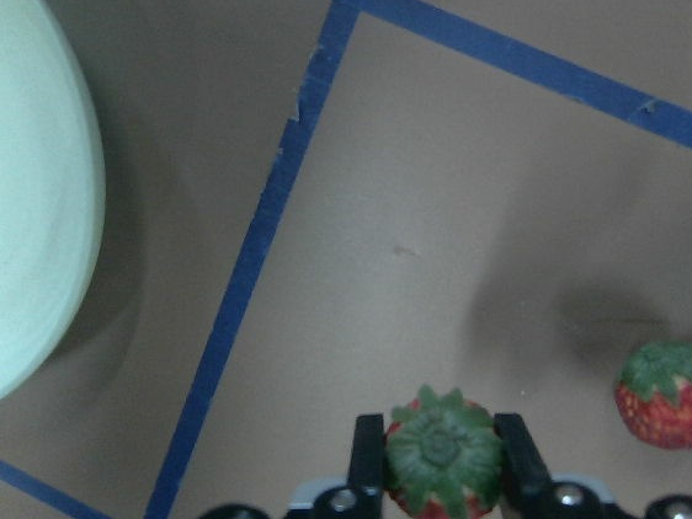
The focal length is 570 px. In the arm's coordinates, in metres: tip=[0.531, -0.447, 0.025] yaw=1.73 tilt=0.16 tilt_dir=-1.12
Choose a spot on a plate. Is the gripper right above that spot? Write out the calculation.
Plate: at (51, 144)
Where the gripper would land: (439, 451)
Offset right in the image ≈ -0.137 m
Offset up in the image ≈ 0.089 m
Image right, in the arm's axes = (cos(yaw), sin(yaw)) = (cos(1.73), sin(1.73)) = (-0.159, 0.987)
Image up, in the arm's axes = (-sin(yaw), cos(yaw)) = (-0.987, -0.159)
Move = offset right × image right + offset up × image up = -0.137 × (-0.159, 0.987) + 0.089 × (-0.987, -0.159) = (-0.066, -0.149) m
Target = tip + move = (0.531, -0.447) + (-0.066, -0.149) = (0.465, -0.596) m
Length of the move = √((-0.066)² + (-0.149)²) = 0.163 m
Lined up (within 0.02 m)? 0.163 ≥ 0.02, so no
